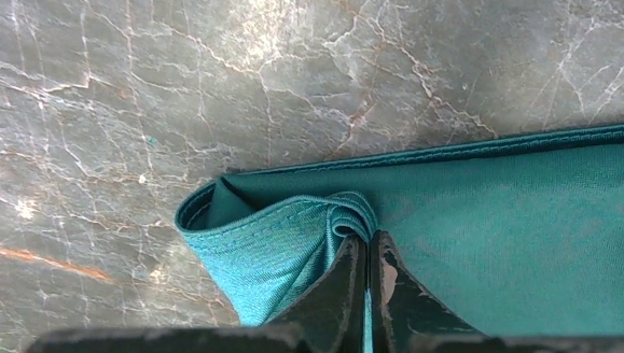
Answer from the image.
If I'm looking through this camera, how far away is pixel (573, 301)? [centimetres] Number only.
15.1
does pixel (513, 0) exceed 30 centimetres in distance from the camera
No
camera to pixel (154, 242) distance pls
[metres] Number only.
0.197
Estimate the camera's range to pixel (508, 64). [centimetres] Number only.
12.3
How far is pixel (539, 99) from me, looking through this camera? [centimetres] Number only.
12.6
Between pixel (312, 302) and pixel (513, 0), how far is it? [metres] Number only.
0.090
